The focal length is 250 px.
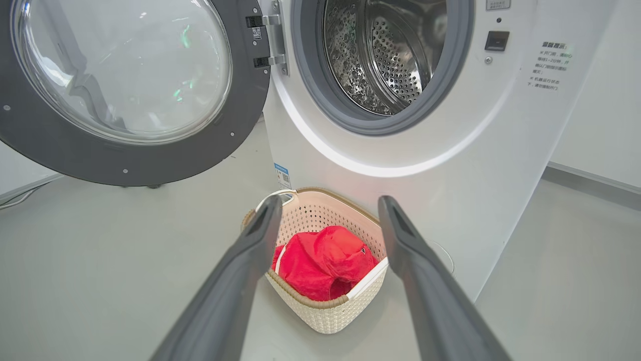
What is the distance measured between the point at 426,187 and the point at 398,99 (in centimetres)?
13.3

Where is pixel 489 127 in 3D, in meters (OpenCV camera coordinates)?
(0.187, -0.083, 0.268)

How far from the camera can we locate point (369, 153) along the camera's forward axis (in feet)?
1.33

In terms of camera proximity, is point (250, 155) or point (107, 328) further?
point (250, 155)

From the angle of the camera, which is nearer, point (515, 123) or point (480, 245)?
point (515, 123)

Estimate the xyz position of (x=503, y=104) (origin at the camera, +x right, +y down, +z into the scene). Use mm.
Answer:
(191, -102, 250)

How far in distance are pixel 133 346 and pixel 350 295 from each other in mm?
384

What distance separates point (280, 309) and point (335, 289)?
0.457 feet

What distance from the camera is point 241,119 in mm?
426

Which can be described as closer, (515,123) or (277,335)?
(515,123)

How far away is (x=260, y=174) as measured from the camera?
87.2 centimetres

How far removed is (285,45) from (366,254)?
368 mm

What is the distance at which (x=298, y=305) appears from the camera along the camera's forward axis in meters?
0.35

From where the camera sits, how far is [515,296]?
0.43 meters

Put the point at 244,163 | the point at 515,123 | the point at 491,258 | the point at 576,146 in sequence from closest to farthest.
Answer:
the point at 515,123, the point at 491,258, the point at 576,146, the point at 244,163

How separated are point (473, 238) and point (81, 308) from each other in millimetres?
717

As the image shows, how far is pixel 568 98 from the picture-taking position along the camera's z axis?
8.43 inches

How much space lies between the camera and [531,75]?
8.77 inches

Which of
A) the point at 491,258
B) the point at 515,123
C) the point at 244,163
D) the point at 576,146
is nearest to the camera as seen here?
the point at 515,123

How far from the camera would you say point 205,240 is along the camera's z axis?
615 millimetres

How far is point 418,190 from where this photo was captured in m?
0.37

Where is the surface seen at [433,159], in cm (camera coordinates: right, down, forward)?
(15.8, -5.9, 34.0)

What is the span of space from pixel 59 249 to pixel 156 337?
1.498 feet
